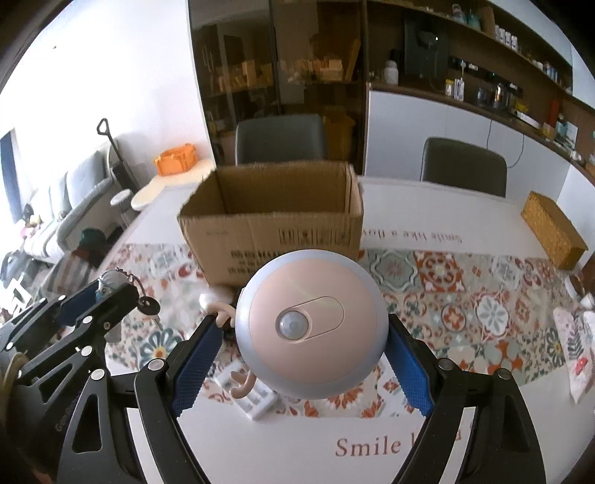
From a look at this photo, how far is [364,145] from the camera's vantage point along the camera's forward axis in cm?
98.2

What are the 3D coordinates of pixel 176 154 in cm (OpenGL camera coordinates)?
(-87.3, 71.0, -131.8)

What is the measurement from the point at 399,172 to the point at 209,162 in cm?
125.2

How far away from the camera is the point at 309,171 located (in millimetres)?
349

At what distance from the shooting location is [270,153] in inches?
34.84

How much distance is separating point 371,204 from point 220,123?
1.035m

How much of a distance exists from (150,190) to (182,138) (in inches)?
18.95

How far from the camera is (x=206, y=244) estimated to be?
11.16 inches

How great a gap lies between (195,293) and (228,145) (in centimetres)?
110.2

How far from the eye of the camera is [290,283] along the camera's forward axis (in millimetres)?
96

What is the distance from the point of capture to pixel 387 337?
9.7 cm

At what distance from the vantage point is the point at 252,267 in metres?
0.311

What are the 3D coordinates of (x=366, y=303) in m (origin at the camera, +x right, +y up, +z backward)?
(0.028, -0.020, -0.094)

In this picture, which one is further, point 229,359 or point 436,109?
point 436,109

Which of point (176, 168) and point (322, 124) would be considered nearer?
point (322, 124)

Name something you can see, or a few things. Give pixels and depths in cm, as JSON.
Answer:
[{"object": "round sensor light", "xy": [311, 324], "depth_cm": 8.8}]

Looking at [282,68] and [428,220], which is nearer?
[428,220]

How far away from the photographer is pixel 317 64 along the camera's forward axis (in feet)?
2.848
